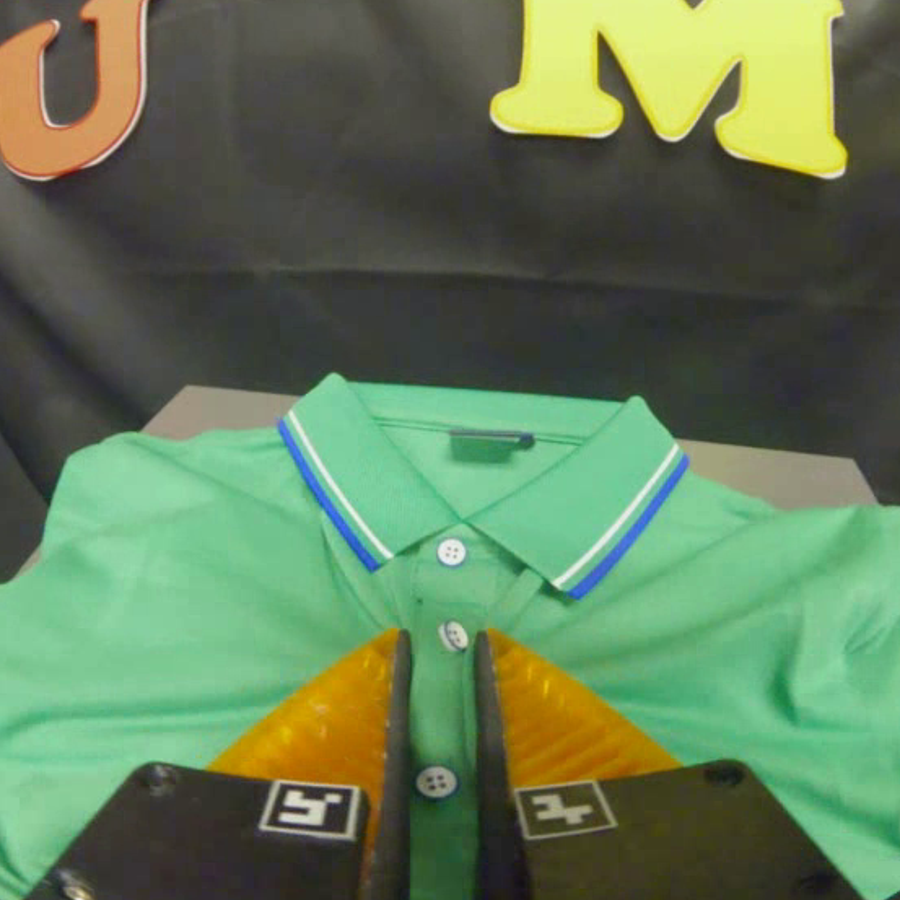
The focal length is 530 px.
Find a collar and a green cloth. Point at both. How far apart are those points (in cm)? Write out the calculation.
Collar: pixel (570, 519), depth ≈ 15.7 cm
Green cloth: pixel (244, 549), depth ≈ 15.7 cm
Gap in the image plane ≈ 10.4 cm
Depth gap = 15.7 − 15.7 = 0.0 cm
Total distance = √(gap in the image plane² + depth gap²) = √(10.4² + 0.0²) = 10.4 cm
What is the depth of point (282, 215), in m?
0.453
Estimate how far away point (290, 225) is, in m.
0.461
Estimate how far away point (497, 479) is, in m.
0.174
